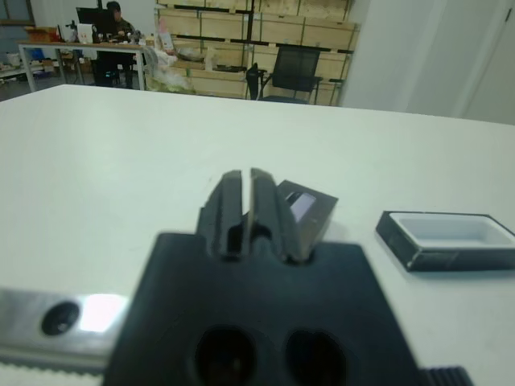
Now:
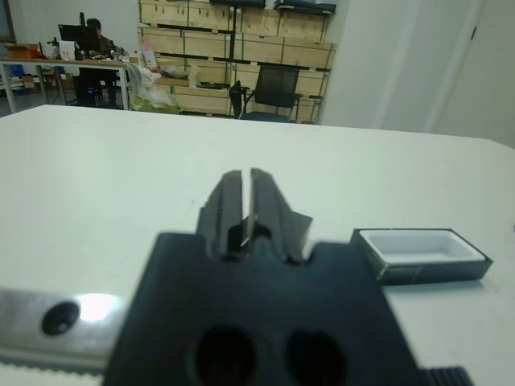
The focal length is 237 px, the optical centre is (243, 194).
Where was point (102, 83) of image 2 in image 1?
[119, 67]
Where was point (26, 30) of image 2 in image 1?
[45, 14]
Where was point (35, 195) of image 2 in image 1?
[55, 170]
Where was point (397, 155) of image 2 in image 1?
[426, 139]
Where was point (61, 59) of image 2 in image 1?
[79, 43]
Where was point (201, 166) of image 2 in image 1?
[219, 146]
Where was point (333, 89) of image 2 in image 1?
[355, 72]
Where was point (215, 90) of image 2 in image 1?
[231, 73]
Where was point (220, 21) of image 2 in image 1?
[238, 1]
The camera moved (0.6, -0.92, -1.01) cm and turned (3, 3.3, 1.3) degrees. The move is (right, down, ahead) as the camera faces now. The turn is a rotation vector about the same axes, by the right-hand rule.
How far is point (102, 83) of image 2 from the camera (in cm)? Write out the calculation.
In image 1: (119, 67)
Lens distortion: small
Corrected for the turn = (119, 67) rotated by (-3, -3.3, -1.3) degrees = (102, 82)
Disparity in y = 82 − 83 = -1 px, too small to triangulate
Estimated depth ≈ 296.4 cm
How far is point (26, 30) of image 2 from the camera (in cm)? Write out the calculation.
In image 1: (45, 14)
Lens distortion: too large to triangulate
Estimated depth ≈ 305.5 cm
